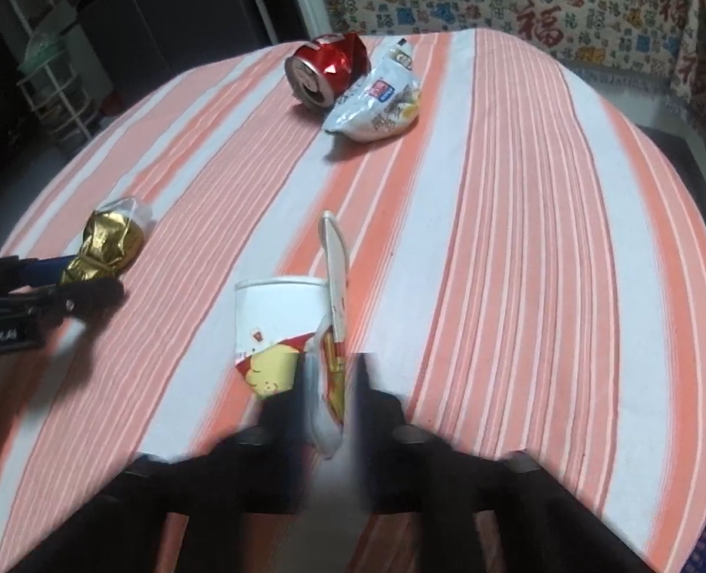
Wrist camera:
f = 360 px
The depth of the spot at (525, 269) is 14.8cm.
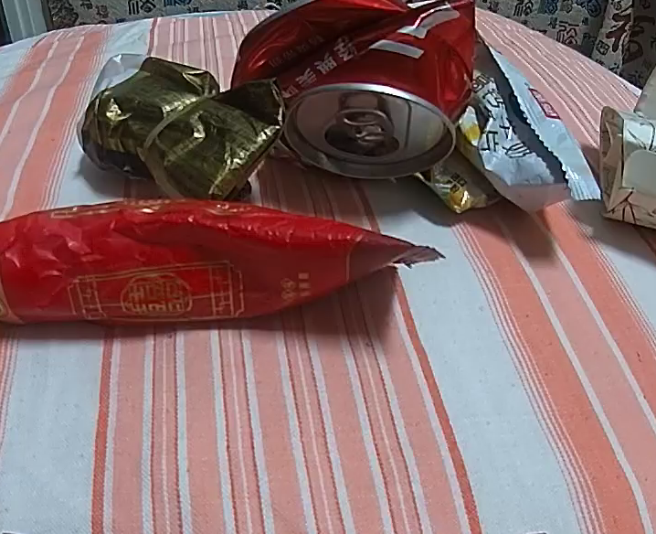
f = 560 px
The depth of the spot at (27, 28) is 70.3cm.
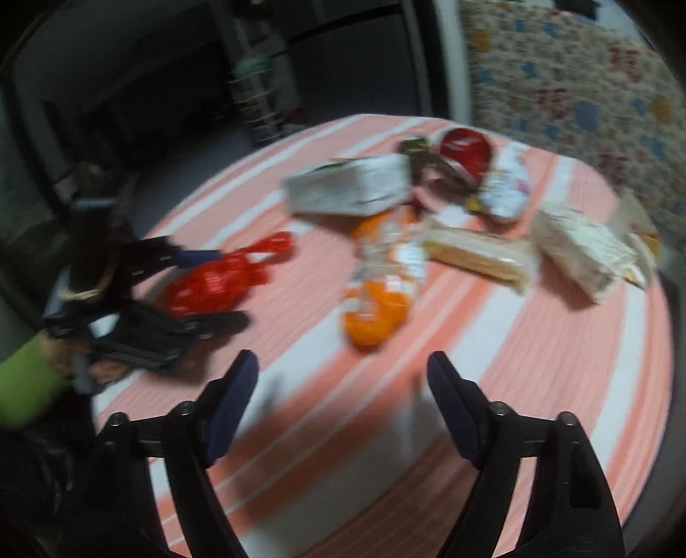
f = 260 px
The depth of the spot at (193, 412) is 6.7cm.
